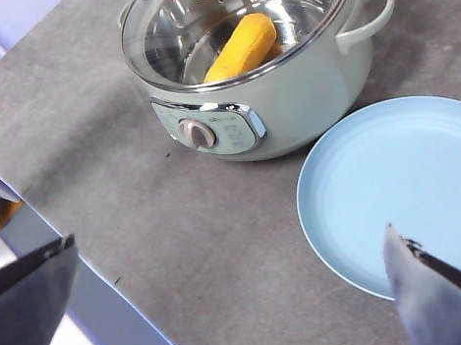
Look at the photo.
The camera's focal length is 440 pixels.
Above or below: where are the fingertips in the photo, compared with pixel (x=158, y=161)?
below
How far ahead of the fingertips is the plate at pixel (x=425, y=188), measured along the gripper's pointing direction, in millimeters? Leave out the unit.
250
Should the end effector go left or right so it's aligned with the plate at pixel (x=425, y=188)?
right
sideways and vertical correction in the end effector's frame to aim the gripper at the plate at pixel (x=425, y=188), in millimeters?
172 right, then 96 down
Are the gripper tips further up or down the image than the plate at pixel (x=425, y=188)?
down
